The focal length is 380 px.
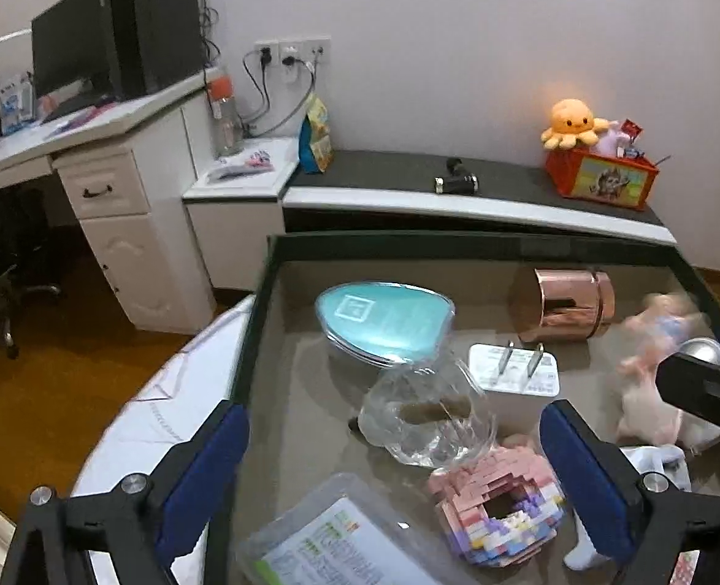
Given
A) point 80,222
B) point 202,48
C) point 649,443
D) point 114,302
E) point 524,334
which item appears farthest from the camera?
point 114,302

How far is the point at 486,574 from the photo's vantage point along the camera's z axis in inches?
4.77

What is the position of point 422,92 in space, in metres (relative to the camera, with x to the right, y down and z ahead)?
(0.186, -0.625, 1.054)

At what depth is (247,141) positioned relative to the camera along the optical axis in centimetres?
118.7

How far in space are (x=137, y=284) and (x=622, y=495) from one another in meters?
1.217

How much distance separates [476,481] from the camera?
13.2 centimetres

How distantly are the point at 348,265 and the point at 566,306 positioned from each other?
0.127 metres

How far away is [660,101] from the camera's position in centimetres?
87.7

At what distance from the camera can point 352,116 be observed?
1138mm

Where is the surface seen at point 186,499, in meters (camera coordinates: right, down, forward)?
(-0.040, 0.046, 0.070)

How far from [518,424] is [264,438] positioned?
114mm

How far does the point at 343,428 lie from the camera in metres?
0.180

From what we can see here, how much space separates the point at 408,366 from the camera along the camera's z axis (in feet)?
0.550

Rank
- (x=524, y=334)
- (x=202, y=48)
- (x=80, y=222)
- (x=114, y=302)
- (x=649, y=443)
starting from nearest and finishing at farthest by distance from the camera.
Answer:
(x=649, y=443) → (x=524, y=334) → (x=80, y=222) → (x=202, y=48) → (x=114, y=302)

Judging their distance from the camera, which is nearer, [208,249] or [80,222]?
[80,222]

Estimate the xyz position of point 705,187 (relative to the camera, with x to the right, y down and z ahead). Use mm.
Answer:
(1411, -447, 1021)

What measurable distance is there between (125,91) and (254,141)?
0.492 metres

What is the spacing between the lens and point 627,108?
36.72 inches

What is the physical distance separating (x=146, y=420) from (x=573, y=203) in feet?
3.731

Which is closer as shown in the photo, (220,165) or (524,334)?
(524,334)

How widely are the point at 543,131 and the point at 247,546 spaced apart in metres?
1.309

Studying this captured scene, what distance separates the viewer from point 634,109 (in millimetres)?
929
